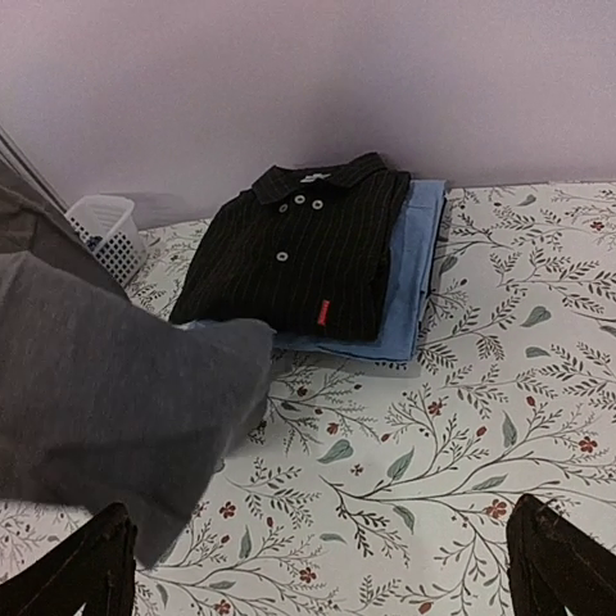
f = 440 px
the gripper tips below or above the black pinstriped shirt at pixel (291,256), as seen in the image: below
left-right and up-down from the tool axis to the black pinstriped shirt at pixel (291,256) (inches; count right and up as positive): [-1, -2]
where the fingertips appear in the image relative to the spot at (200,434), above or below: below
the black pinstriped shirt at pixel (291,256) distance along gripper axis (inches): 14
